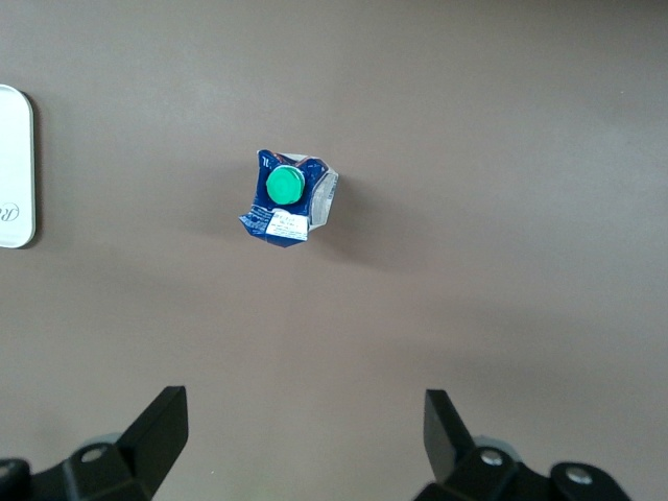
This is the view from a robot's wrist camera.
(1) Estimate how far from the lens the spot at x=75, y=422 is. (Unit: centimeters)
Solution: 62.5 cm.
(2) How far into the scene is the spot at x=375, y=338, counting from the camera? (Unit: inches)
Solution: 22.5 in.
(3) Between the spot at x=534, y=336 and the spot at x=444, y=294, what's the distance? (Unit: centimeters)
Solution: 14.0 cm.
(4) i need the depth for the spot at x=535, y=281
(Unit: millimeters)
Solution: 544 mm.
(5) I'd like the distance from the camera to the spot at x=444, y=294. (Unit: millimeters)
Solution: 555 mm.
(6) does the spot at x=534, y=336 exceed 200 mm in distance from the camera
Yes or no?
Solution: Yes.
